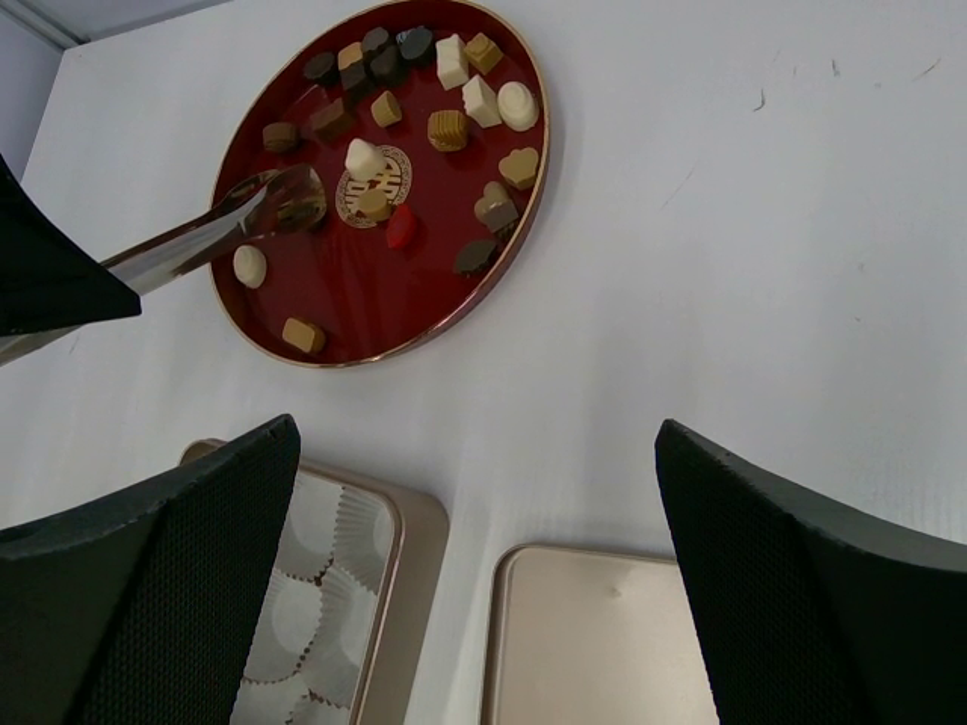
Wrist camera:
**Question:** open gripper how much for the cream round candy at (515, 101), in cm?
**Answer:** 2.5

